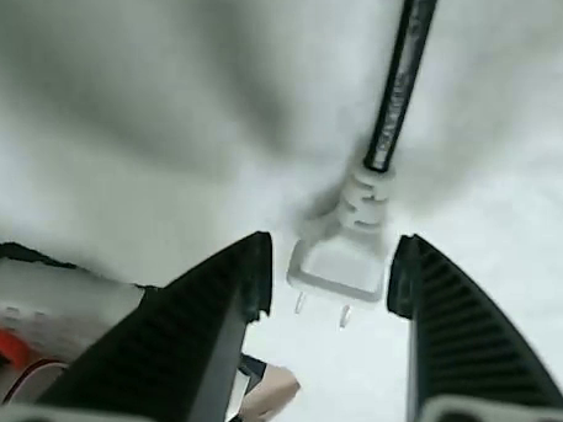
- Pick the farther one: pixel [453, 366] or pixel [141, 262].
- pixel [141, 262]
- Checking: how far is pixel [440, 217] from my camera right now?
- 12.5 cm
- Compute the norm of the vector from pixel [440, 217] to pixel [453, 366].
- 4.3 cm
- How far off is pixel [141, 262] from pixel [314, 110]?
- 8.9 cm
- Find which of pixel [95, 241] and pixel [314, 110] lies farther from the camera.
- pixel [95, 241]
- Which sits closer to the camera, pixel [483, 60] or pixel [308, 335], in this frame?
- pixel [483, 60]
